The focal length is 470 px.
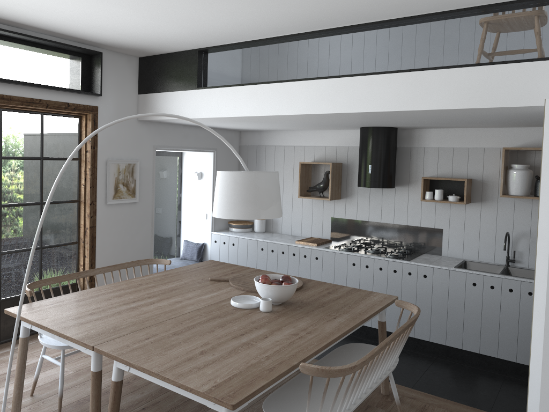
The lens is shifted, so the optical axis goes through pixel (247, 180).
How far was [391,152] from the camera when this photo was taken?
5234 mm

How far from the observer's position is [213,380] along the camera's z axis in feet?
7.09

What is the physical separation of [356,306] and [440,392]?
1381mm

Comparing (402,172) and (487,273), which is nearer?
(487,273)

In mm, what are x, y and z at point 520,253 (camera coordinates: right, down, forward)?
(2758, 733, 4770)

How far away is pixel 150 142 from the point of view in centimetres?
547

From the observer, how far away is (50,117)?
4.61 metres

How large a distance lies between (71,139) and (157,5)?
1.99 metres

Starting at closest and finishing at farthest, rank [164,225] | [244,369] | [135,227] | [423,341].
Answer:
[244,369] → [423,341] → [135,227] → [164,225]

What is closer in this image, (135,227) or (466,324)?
(466,324)

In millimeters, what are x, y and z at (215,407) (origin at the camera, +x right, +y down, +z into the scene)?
(-138, 1003, 2092)

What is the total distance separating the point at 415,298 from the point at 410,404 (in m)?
1.52

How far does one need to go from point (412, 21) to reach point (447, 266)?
2445 millimetres

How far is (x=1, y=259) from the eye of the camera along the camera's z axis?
4292 mm

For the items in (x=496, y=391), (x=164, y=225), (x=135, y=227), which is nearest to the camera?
(x=496, y=391)

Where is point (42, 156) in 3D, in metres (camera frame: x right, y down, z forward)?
(-1.97, -0.23, 4.56)

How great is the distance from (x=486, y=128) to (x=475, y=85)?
193cm

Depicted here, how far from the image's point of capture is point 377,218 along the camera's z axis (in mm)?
5639

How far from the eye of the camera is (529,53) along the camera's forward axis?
312 cm

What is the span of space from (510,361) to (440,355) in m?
0.62

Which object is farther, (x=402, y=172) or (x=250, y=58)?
(x=402, y=172)

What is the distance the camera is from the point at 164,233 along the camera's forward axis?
654 centimetres

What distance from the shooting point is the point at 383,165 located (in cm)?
521
